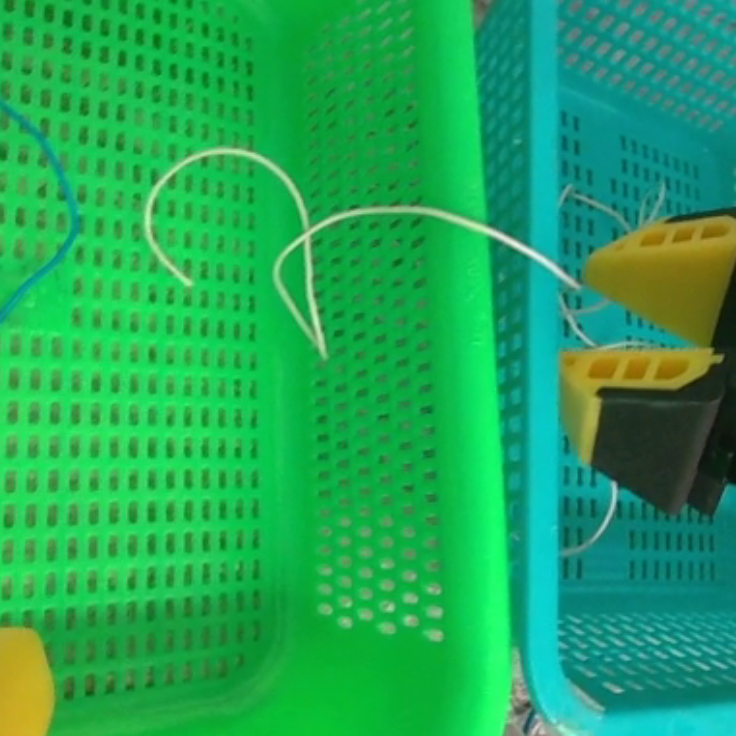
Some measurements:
What about the green basket seen at (242, 532), within 100 mm of the jaw tips? Return a boolean. false
how far is the teal basket seen at (646, 49) off the gripper line vertically in the hand cam
Reply in plain English. About 61 mm up.
Is the teal basket seen at (646, 49) beyond where the jaws end up after a 570 mm advance along their pointing direction? Return a boolean. false
Compute the lateral displacement of the teal basket seen at (646, 49) from the center of the fingertips. Reply in plain English. Roughly 118 mm right for the teal basket seen at (646, 49).
